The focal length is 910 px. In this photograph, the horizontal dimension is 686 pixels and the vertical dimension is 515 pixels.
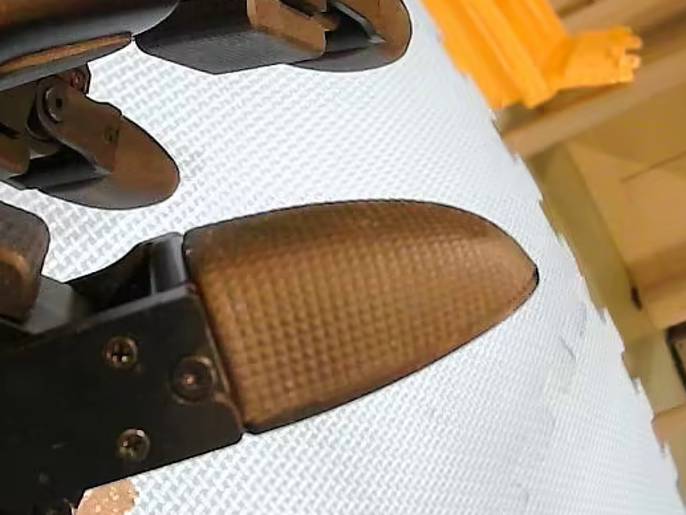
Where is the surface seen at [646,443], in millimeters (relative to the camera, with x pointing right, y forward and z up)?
(219, 588, -129)

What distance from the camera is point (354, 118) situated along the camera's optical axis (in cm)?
40.6

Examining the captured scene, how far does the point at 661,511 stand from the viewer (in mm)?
572

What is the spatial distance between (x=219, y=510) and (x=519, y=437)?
0.209 meters

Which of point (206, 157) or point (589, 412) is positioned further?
point (589, 412)

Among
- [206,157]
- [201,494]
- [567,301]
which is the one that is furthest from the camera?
[567,301]

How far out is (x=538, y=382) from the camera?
1.497 feet

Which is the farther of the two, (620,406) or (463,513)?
(620,406)

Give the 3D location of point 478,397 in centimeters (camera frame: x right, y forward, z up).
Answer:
(6.1, 39.6, -6.2)

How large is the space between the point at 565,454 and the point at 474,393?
98mm

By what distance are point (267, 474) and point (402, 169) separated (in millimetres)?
198

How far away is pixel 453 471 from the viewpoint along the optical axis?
0.355 metres

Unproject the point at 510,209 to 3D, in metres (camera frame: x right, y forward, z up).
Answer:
(0.099, 0.520, 0.029)

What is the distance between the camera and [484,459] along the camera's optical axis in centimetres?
38.1

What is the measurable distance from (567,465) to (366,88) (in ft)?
0.724

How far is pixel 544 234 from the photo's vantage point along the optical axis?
0.556 metres

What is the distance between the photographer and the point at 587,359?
534mm

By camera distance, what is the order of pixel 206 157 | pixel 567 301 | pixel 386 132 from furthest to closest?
pixel 567 301
pixel 386 132
pixel 206 157

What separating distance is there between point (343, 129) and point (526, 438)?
17.2 cm

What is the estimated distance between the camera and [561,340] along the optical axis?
50.7 centimetres

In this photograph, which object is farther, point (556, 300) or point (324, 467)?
point (556, 300)

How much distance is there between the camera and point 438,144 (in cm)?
47.2
